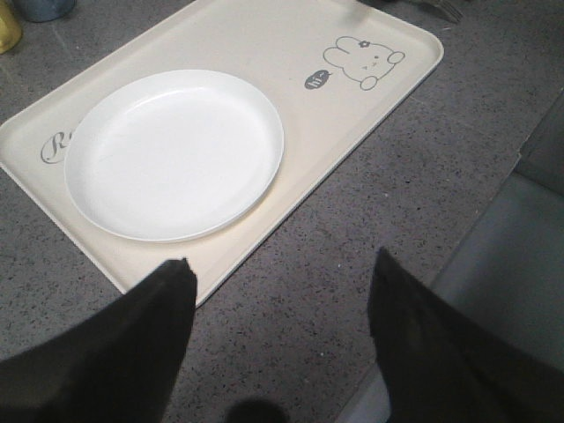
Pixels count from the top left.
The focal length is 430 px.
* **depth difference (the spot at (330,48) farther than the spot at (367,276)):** 14.0 cm.
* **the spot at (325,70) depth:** 43.5 cm.
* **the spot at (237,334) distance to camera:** 29.7 cm.
